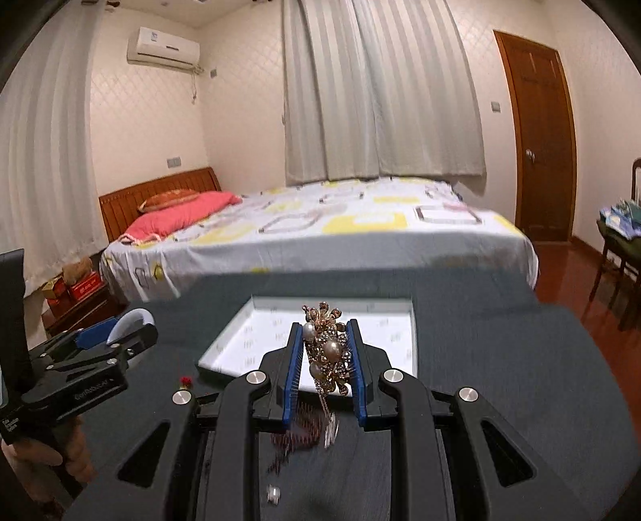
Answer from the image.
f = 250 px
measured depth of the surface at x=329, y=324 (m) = 0.13
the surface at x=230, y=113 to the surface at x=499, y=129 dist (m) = 2.44
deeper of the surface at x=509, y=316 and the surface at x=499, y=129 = surface at x=499, y=129
